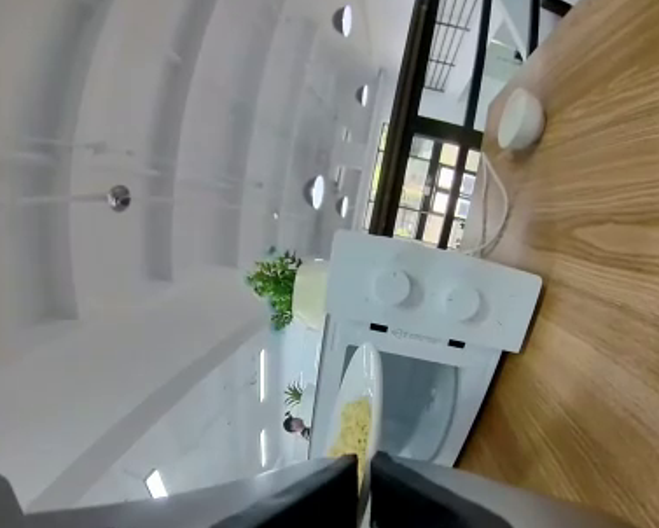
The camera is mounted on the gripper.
Prompt: For this image, determine the depth of point (128, 240). Use a full sentence.
Response: The depth of point (128, 240) is 269 cm.

Prompt: More than 270 cm between the camera and point (324, 118)? (Y/N)
Response: Y

Prompt: Is point (285, 196) less than 200 cm out from the lens? (Y/N)
Response: N

Prompt: At what distance from the camera does point (308, 152) appear? Use a full sentence.
Response: Seen from the camera, point (308, 152) lies at a depth of 540 cm.

Prompt: Distance, point (324, 118) to point (285, 196)? Use a full sentence.
Response: The 3D distance between point (324, 118) and point (285, 196) comes to 192 cm.

